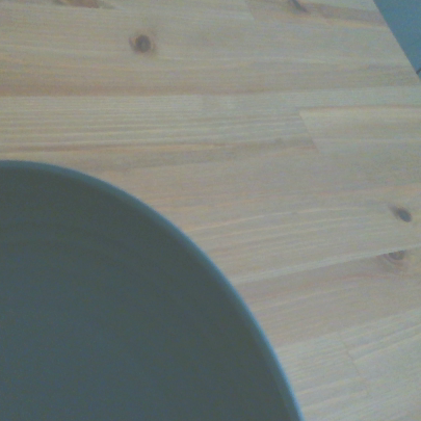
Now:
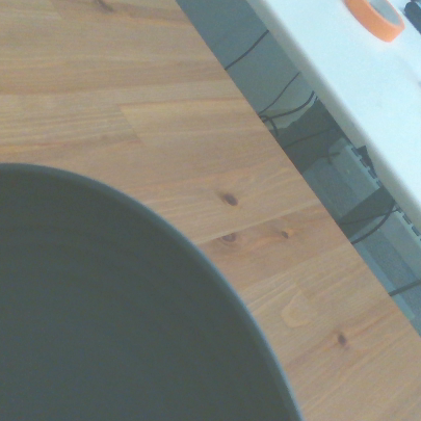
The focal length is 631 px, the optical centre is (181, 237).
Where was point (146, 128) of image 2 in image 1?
[322, 133]
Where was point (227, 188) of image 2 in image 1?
[401, 202]
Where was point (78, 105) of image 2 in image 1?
[257, 107]
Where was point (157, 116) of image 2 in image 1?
[336, 122]
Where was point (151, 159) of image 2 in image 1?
[323, 166]
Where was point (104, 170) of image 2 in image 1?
[274, 174]
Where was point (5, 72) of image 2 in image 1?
[193, 71]
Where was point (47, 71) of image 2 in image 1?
[232, 71]
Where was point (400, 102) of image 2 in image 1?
out of view
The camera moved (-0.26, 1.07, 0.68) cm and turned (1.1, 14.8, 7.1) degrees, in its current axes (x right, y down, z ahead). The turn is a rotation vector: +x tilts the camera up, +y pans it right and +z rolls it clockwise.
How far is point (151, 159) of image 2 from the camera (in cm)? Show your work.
In image 1: (323, 166)
Lens distortion: small
With the camera's turn undone = (323, 166) rotated by (-1.1, -14.8, -7.1) degrees = (149, 173)
Shift in y = 173 − 159 = 14 px
Pixels from centre = 173 − 237 = -64 px
Depth = (focal length × move down − pixels from centre × move ahead) ÷ shift = (631 × 1.07 − (-64) × 0.68) ÷ 14 = (675.17 − (-43.52)) ÷ 14 = 718.69 ÷ 14 = 51.3 cm
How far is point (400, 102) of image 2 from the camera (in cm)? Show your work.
In image 1: out of view, so can't triangulate
Estimated depth ≈ 89.0 cm
